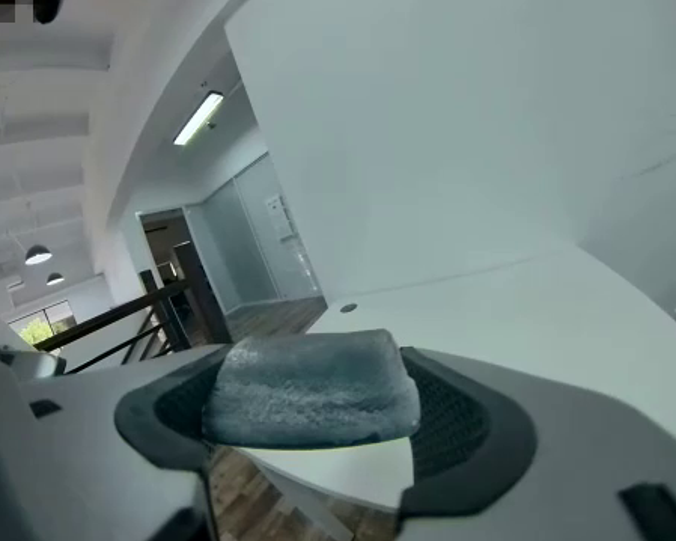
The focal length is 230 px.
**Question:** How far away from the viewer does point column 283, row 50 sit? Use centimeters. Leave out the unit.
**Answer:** 59.0

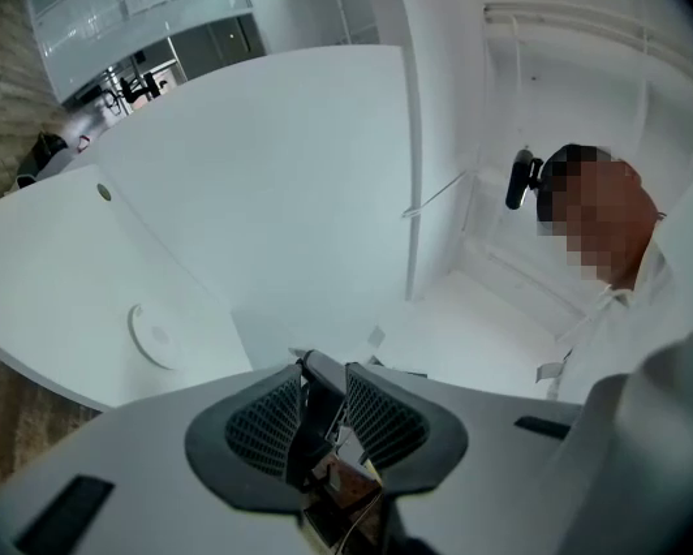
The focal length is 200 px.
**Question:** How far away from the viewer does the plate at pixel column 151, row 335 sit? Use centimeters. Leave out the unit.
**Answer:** 27.8

